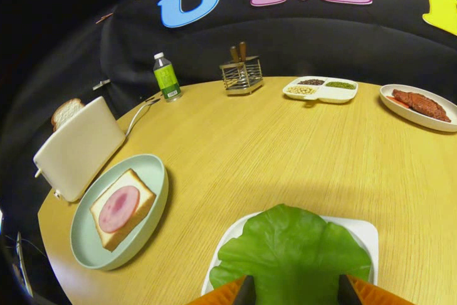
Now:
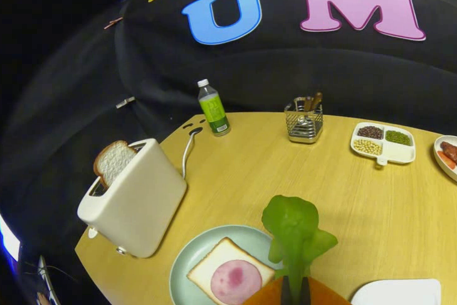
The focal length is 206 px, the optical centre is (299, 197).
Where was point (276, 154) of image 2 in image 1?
[211, 106]
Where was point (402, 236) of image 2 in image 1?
[319, 164]
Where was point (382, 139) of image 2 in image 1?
[320, 85]
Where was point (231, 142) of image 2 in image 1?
[178, 104]
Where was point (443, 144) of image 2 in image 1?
[394, 91]
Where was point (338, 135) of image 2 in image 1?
[276, 86]
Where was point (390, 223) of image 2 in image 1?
[305, 151]
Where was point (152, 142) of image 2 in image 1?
[101, 98]
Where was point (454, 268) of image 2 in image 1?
[403, 209]
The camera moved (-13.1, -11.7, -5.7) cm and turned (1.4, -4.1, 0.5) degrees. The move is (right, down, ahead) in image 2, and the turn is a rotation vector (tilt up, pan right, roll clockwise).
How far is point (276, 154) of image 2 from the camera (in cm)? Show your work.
Same point in image 1: (211, 106)
Lens distortion: too large to triangulate
Estimated depth ≈ 49.5 cm
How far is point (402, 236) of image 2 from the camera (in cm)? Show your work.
Same point in image 1: (319, 164)
Lens distortion: too large to triangulate
Estimated depth ≈ 31.0 cm
